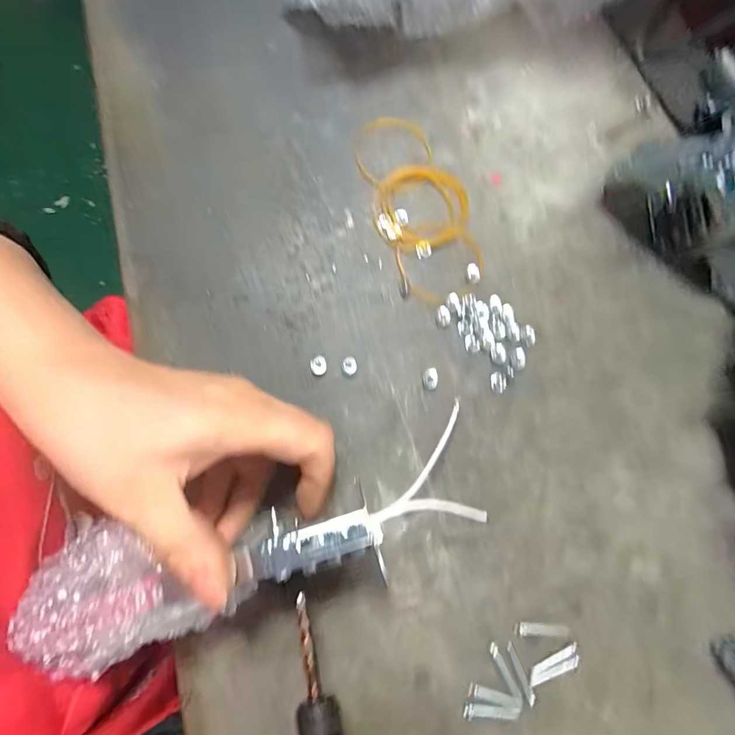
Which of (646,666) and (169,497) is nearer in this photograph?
(169,497)

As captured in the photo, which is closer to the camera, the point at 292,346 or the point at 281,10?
the point at 292,346

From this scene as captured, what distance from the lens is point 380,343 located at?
0.245 metres

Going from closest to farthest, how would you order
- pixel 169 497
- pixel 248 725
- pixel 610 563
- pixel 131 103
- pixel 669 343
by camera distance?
pixel 169 497 < pixel 248 725 < pixel 610 563 < pixel 669 343 < pixel 131 103

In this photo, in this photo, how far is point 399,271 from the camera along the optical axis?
255 mm

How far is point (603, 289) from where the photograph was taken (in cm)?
25.9

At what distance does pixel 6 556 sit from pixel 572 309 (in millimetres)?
323

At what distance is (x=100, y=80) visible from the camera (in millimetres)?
273

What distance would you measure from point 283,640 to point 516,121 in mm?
356

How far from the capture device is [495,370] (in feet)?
0.792

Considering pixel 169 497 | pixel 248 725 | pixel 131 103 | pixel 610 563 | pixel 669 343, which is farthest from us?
pixel 131 103

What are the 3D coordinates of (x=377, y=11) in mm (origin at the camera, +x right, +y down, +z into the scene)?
(7, -250, 284)

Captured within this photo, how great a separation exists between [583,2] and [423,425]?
334mm

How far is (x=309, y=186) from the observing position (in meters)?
0.264

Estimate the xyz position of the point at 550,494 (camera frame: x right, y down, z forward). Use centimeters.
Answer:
(10.4, 7.2, 23.0)

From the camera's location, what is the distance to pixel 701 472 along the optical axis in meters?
0.231

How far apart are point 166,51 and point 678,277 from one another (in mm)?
387

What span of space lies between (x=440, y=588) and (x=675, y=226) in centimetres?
26.5

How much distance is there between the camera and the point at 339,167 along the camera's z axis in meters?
0.266

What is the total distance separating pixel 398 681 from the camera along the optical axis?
20.7 centimetres

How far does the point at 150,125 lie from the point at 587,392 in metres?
0.338

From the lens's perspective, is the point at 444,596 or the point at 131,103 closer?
the point at 444,596

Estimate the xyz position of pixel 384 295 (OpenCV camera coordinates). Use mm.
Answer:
(10, -45, 251)
